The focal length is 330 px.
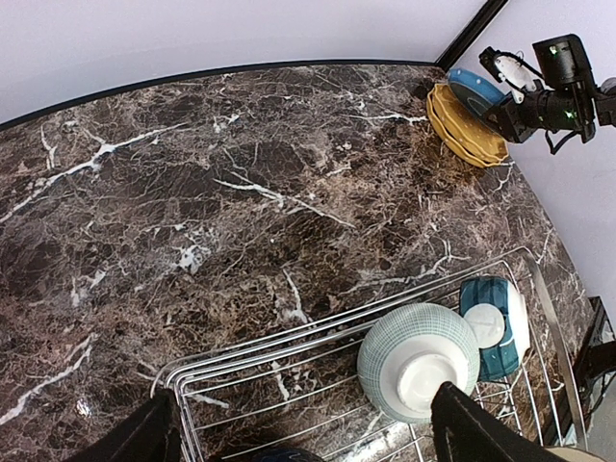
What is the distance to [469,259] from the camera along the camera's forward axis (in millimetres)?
436

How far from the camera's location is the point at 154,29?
1.084ft

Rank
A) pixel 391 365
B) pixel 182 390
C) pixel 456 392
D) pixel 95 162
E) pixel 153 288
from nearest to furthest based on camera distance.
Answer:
1. pixel 456 392
2. pixel 391 365
3. pixel 182 390
4. pixel 153 288
5. pixel 95 162

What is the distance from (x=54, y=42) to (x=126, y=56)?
0.331ft

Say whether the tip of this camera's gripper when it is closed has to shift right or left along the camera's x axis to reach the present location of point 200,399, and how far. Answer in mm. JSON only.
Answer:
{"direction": "left", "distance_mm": 88}

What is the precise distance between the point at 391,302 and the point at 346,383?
107 millimetres

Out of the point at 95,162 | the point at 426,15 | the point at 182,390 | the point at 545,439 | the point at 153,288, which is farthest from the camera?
the point at 426,15

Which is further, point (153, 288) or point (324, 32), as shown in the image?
point (324, 32)

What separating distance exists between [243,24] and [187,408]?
0.469 meters

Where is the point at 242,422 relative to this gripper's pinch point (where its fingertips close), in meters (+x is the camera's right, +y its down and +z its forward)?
(-0.053, 0.113, 0.163)

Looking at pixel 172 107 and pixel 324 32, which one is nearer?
pixel 172 107

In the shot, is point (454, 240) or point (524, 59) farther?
point (524, 59)

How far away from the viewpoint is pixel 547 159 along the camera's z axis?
0.613 m

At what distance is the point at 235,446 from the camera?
244 millimetres

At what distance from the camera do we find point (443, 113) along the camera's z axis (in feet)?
1.668

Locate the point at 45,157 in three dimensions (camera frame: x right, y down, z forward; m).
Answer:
(-0.283, -0.083, 0.286)

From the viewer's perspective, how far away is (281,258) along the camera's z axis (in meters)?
0.337

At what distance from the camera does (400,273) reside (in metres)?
0.382

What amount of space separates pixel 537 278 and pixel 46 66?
81.1 cm

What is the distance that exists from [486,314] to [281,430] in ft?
0.702

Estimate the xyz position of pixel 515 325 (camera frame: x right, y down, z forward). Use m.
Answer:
(0.197, 0.085, 0.249)

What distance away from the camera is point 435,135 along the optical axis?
0.540m

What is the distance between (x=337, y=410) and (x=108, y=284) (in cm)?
24.6

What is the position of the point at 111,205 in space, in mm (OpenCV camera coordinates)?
(-190, -27, 295)

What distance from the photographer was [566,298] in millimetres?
504

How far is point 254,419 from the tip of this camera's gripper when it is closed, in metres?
0.206

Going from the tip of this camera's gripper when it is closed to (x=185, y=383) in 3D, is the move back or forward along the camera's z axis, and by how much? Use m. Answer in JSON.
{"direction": "forward", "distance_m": 0.161}
